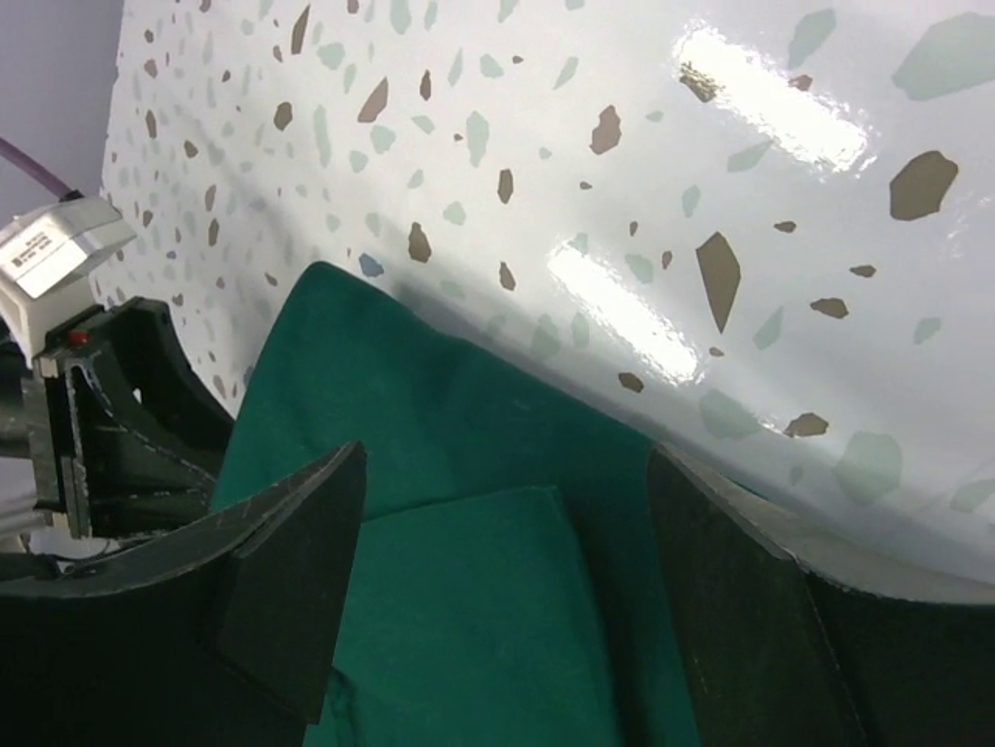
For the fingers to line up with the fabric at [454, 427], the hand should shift 18 mm to the left.
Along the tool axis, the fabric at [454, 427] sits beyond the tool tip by 46 mm.
